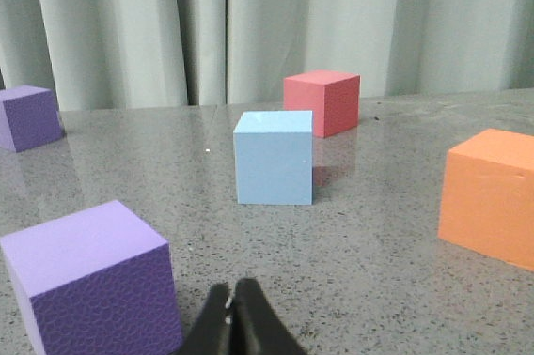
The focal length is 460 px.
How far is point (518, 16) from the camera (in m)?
0.628
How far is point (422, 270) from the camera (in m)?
0.279
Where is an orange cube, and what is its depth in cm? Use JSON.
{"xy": [487, 206], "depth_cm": 27.8}
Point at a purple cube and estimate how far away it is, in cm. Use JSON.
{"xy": [89, 270], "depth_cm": 19.2}
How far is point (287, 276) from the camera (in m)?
0.282
